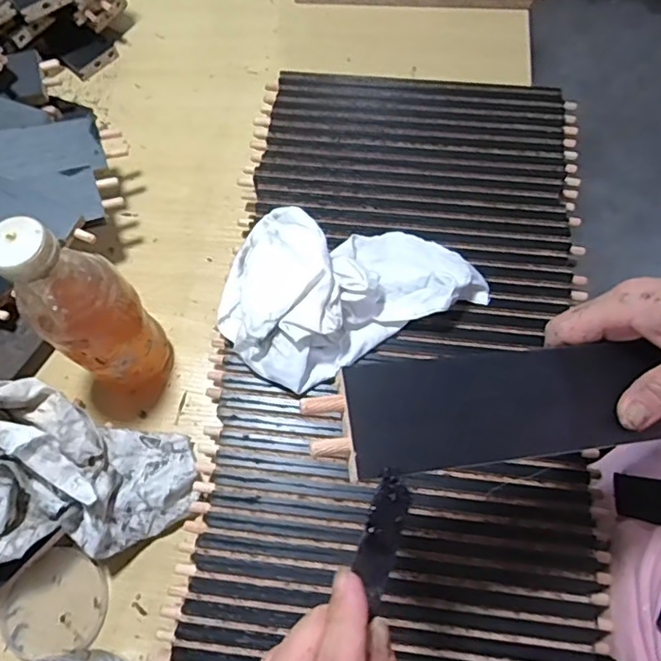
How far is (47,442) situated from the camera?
415mm

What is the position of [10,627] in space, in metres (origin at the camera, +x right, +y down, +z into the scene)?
(-0.252, 0.234, 0.453)

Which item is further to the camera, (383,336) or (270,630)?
(383,336)

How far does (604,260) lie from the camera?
156.7 centimetres

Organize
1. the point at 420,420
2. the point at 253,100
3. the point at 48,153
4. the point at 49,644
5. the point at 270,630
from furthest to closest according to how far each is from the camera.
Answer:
1. the point at 253,100
2. the point at 48,153
3. the point at 49,644
4. the point at 270,630
5. the point at 420,420

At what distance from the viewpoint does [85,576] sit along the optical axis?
1.524 feet

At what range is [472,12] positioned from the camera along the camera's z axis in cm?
70.4

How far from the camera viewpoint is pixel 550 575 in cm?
41.0

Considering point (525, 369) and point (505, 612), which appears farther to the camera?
point (505, 612)

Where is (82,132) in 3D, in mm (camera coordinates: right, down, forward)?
(-232, -185, 539)

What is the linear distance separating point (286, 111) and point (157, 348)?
27.0 cm

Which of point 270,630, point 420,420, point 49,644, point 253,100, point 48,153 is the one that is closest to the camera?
point 420,420

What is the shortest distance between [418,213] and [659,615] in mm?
358

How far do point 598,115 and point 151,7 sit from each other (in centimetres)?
152.5

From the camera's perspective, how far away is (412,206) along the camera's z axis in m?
0.535

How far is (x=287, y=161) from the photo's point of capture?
555 mm

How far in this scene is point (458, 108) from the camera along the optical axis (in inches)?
22.55

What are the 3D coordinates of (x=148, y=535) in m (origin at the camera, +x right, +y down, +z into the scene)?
(-0.147, 0.165, 0.463)

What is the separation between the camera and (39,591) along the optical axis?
461 millimetres

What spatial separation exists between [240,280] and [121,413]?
16.7 centimetres

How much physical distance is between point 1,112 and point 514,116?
49.6cm

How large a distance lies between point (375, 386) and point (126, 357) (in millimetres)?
263
